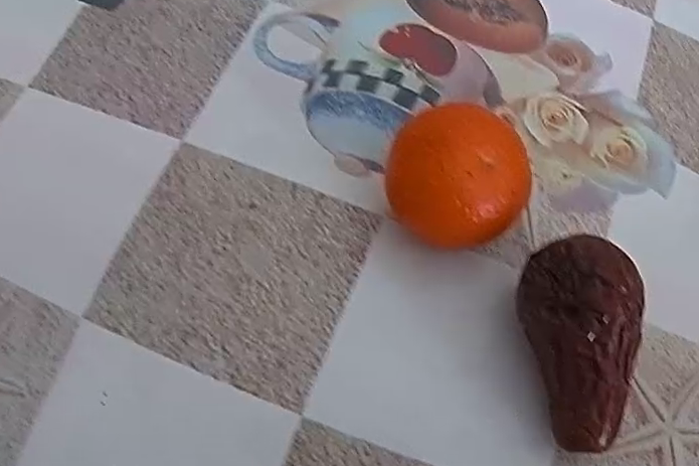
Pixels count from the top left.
how long is the dark wrinkled fruit seen at (x=579, y=295) actually, not in the image
[cm] Roughly is fine.
5 cm
Measure the width of the dark wrinkled fruit seen at (x=579, y=295) from the image. [cm] Roughly is fine.
3 cm
